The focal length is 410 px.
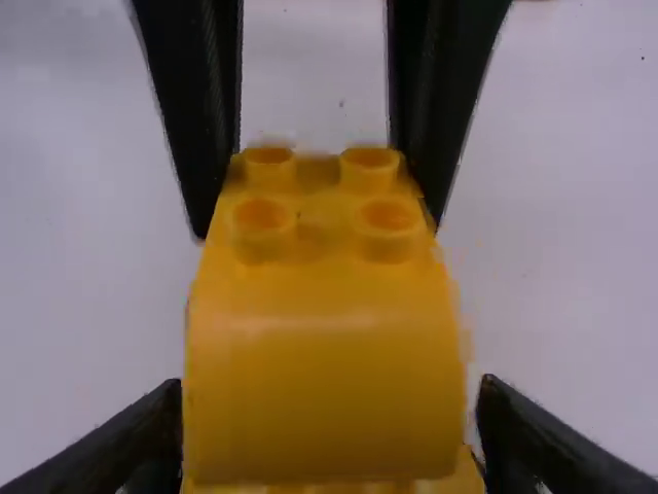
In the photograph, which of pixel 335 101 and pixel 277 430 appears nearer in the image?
pixel 277 430

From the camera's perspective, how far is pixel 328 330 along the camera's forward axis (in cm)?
4.9

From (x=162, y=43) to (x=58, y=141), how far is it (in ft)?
0.583

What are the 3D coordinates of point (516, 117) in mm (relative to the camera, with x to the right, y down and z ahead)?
(103, -74, 222)

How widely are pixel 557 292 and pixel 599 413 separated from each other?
4.3 centimetres

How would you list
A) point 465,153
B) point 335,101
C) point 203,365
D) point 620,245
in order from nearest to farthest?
1. point 203,365
2. point 620,245
3. point 465,153
4. point 335,101

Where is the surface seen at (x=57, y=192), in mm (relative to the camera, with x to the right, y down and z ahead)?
(-116, -25, 170)

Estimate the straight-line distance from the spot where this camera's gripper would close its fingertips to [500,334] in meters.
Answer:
0.066

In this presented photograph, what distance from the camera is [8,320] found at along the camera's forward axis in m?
0.129

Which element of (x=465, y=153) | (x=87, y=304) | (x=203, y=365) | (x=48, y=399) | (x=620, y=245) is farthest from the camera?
(x=465, y=153)

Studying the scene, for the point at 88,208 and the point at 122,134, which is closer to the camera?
the point at 88,208

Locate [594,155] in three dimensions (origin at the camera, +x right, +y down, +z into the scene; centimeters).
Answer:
(13.2, -4.8, 20.0)

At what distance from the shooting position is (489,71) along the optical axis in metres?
0.259

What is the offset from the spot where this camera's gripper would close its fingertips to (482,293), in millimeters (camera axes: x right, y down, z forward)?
(53, -20, 47)

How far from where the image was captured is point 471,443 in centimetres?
10.9

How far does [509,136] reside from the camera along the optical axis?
209mm

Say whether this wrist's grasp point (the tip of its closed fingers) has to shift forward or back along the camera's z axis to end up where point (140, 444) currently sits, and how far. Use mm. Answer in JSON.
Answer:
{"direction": "back", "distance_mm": 22}

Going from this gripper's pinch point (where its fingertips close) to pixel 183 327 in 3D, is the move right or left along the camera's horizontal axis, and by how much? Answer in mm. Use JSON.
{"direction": "left", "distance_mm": 48}

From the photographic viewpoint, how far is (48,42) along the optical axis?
0.879 feet

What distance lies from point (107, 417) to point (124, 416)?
0.047 m

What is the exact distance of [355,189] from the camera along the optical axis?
6.6cm

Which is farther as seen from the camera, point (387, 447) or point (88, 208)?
point (88, 208)

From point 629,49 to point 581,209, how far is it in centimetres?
20.5

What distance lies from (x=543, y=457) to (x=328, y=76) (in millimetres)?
232

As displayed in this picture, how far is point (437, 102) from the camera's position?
6.3cm

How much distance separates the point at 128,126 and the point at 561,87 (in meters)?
0.253

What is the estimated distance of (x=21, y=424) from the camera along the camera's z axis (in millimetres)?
108
